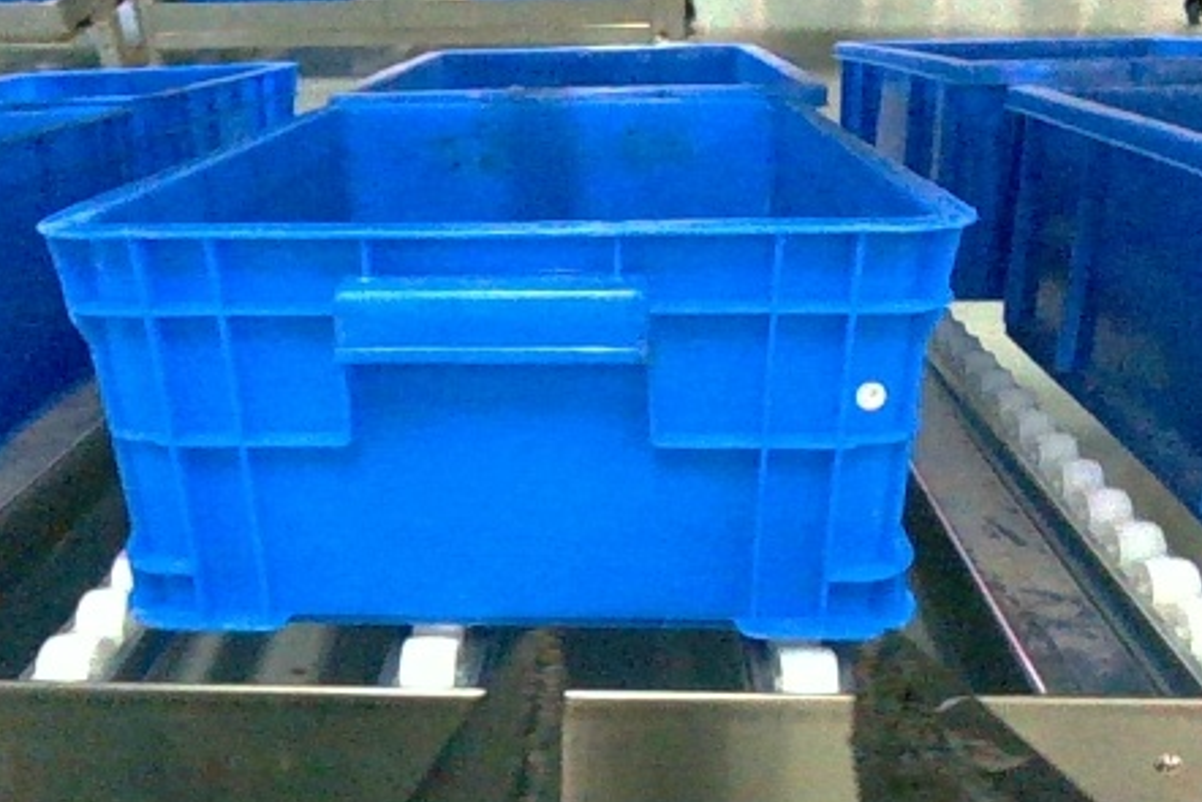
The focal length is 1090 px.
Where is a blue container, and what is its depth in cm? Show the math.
Pixel: (531, 354)
Opposite edges: (97, 354), (921, 366)
Span in pixels = √((921 - 97)² + (366 - 354)²) = 824 px
True span ≈ 29.1 cm
Depth = focal length · true span / span in pixels = 1090 · 29.1 / 824 = 38.5 cm
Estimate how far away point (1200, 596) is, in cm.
47.6
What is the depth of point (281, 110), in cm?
110.3
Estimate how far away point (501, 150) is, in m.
0.762
